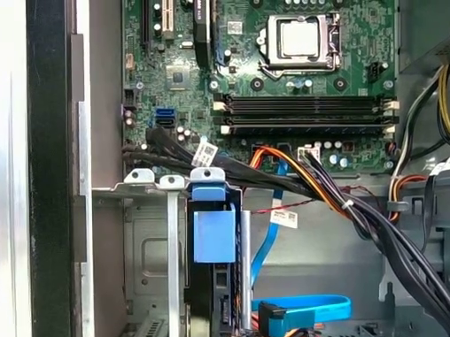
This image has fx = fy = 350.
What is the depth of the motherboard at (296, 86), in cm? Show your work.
Physical size ≈ 24.0 cm
Edge pixels: (125, 86), (394, 86)
Apparent size = 394 − 125 = 269 px
Depth = focal length × physical size ÷ apparent size = 350 × 24.0 ÷ 269 = 31.2 cm
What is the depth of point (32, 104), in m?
0.158
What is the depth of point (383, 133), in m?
0.302
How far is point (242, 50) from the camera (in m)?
0.312
